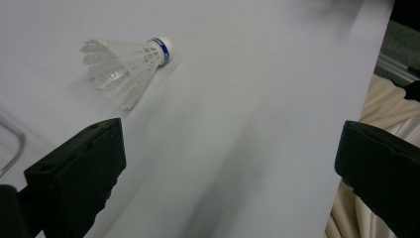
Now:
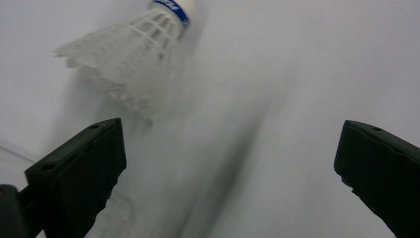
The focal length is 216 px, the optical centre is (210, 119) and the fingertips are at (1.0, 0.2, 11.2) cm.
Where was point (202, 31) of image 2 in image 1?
[176, 67]
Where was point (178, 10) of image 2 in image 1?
[163, 45]
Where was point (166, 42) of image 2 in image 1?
[153, 65]
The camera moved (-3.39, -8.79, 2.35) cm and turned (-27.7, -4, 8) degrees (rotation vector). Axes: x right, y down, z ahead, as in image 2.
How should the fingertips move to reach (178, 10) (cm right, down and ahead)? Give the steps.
Match in image 1: (163, 45)
Lens distortion: small
Corrected for the turn = (163, 45) rotated by (27.7, 4, -8) degrees = (143, -95)
Shift in y = -95 − 10 = -105 px
Pixels from centre = -95 − 119 = -214 px
Depth = (focal length × move down − pixels from centre × move ahead) / shift = (216 × (-8.79) − (-214) × 2.35) / (-105) = (-1898.64 − (-502.9)) / (-105) = -1395.74 / (-105) = 13.3 cm
Right of the camera = (x − centre x) × depth / focal length = (178 − 210) × 13.3 / 216 = -2.0 cm
Down from the camera = (y − centre y) × depth / focal length = (10 − 119) × 13.3 / 216 = -6.7 cm
Offset = (right, down, depth) − fingertips = (-2.0, -6.7, 13.3) − (1.0, 0.2, 11.2) = (-3.0, -6.9, 2.1) cm
Between the fingers? no
